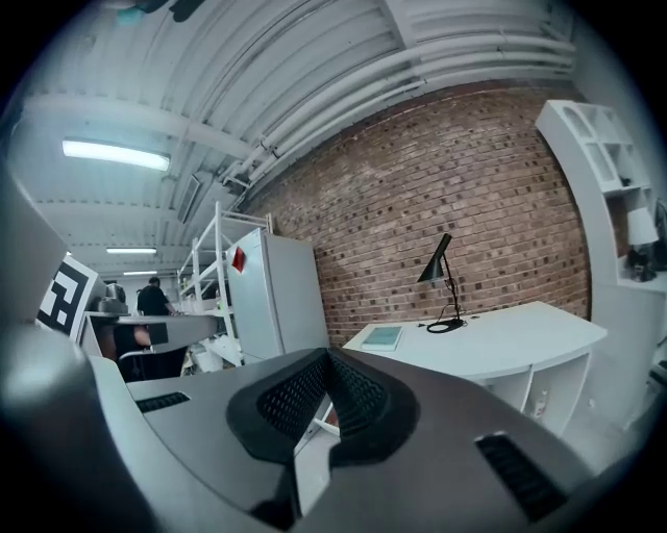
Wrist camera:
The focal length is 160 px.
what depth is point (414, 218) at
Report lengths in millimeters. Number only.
957
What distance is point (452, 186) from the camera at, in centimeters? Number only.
80.7
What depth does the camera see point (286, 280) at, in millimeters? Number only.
995
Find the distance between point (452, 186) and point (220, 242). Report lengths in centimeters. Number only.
173.5
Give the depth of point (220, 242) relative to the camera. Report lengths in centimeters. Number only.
110.7
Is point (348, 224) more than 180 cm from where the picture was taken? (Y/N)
N.
